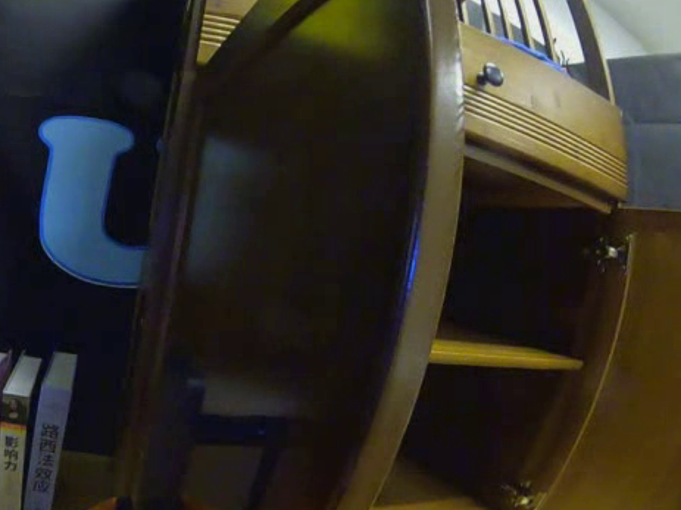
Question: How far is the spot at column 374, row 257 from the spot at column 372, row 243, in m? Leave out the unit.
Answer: 0.004

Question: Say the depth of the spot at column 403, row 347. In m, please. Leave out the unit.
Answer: 0.096

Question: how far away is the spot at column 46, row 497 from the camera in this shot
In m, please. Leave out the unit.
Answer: 0.409

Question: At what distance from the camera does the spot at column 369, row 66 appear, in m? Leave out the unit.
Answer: 0.117

